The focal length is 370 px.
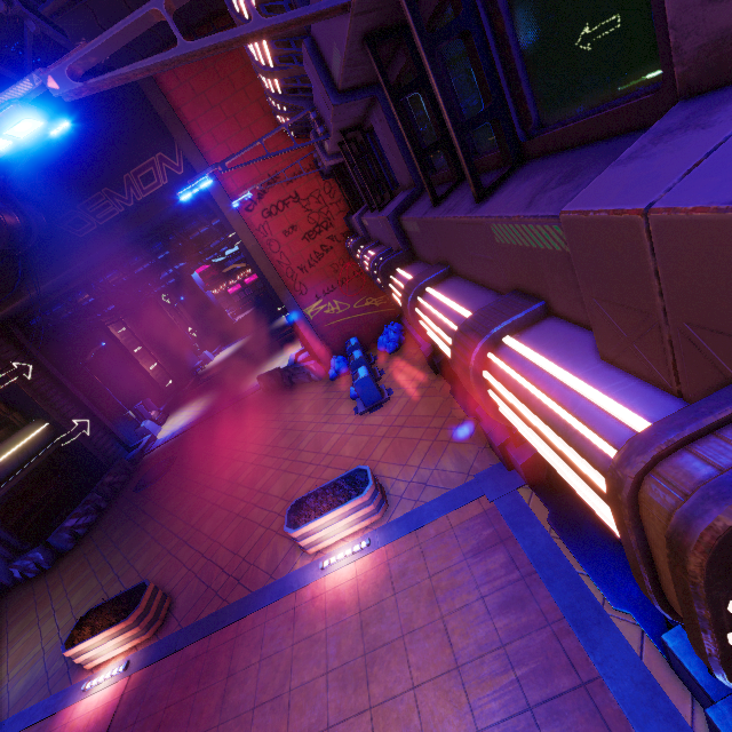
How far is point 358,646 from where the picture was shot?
6.04m

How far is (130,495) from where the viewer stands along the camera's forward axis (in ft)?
54.4

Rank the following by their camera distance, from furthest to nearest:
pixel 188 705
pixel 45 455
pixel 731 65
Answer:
pixel 45 455 > pixel 188 705 > pixel 731 65

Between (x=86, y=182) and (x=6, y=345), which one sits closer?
(x=86, y=182)

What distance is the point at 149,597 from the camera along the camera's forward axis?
8680mm

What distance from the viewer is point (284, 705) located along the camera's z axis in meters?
5.86

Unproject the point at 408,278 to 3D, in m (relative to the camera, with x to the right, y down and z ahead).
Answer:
(0.57, -1.15, 4.82)

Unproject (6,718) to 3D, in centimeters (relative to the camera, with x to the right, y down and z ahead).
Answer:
(-858, 842, 873)

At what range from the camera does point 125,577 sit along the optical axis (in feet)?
36.9

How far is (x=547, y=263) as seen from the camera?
2068 millimetres

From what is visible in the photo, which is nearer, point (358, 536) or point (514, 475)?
point (514, 475)

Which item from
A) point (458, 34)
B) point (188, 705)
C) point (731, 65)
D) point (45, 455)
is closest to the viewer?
point (731, 65)

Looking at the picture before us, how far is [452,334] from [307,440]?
10.4 metres

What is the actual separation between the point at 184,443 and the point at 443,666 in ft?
56.5

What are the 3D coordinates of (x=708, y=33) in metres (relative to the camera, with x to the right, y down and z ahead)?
(1.13, -1.10, 1.21)

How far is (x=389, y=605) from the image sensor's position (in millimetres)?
6352

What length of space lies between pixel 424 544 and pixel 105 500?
16853 mm

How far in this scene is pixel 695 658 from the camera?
3609 mm

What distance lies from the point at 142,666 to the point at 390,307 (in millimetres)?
13624

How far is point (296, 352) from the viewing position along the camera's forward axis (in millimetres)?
20828

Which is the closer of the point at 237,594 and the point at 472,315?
the point at 472,315

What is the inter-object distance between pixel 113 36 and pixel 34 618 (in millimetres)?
16685

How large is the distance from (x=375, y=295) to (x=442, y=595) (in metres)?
12.0
